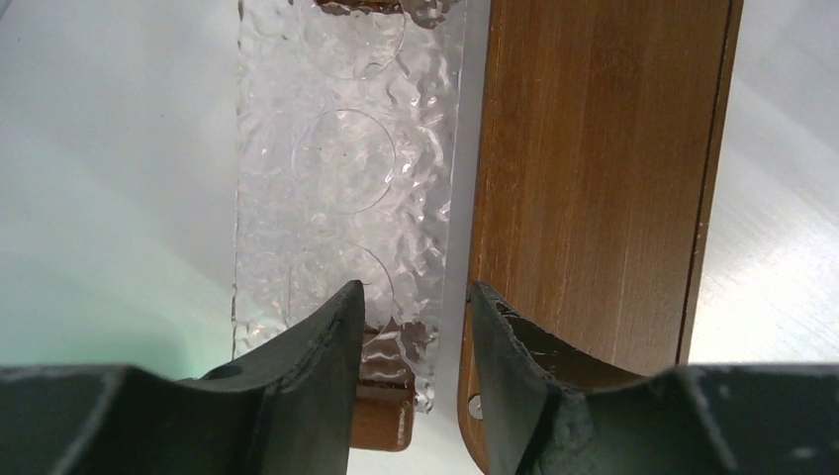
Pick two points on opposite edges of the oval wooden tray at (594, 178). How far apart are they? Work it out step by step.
True span ≈ 9.8 cm
Edge pixels: (480, 155), (711, 190)
Apparent span = √((711 − 480)² + (190 − 155)²) = 234 px
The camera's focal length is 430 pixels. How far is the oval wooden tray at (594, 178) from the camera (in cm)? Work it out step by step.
Depth = focal length × true span ÷ apparent span = 430 × 9.8 ÷ 234 = 18.0 cm
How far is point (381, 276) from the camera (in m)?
0.208
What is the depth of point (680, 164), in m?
0.178
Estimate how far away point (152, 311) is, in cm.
22.2
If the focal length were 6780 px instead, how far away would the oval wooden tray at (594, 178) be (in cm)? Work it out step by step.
Depth = focal length × true span ÷ apparent span = 6780 × 9.8 ÷ 234 = 283.9 cm
